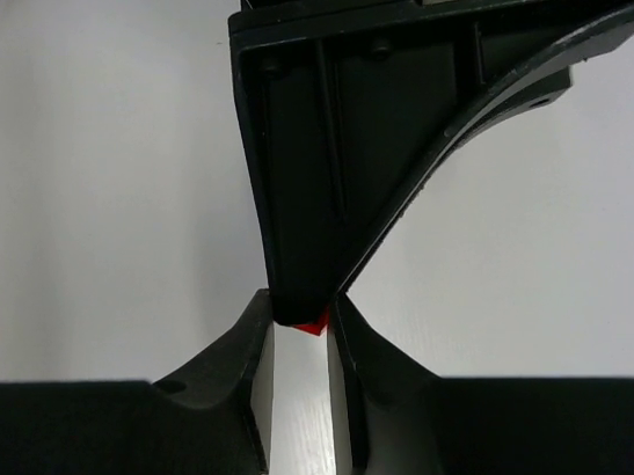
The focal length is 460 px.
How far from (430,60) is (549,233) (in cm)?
31.9

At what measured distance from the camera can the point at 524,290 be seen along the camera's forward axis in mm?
380

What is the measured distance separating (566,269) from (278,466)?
11.17 inches

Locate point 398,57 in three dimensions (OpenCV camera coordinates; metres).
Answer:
(0.022, -0.049, 0.123)

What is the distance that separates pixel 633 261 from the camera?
15.35 inches

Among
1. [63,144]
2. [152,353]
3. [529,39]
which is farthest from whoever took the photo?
[63,144]

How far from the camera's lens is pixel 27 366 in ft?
1.137

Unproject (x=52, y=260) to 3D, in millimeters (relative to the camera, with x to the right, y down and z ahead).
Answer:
(-214, 18, 362)

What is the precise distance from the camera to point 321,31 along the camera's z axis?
0.370 ft

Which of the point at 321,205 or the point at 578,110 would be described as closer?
the point at 321,205

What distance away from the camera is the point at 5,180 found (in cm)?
37.2

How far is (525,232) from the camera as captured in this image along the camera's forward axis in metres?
0.389

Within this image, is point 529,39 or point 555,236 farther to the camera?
point 555,236

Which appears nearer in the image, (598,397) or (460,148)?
(598,397)

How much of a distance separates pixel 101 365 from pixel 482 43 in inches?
13.69

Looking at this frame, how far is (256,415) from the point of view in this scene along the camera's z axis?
0.077 metres

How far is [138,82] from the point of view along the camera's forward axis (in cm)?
39.4

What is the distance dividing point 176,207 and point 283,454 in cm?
21.3

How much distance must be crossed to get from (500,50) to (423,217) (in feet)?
0.897

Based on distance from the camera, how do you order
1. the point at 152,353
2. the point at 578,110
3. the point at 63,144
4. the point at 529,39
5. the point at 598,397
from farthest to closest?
1. the point at 578,110
2. the point at 63,144
3. the point at 152,353
4. the point at 529,39
5. the point at 598,397

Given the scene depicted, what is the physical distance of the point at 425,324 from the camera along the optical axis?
1.213 feet

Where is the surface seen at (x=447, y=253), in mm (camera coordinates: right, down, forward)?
(109, 13, 381)

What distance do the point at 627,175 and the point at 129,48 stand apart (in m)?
0.456
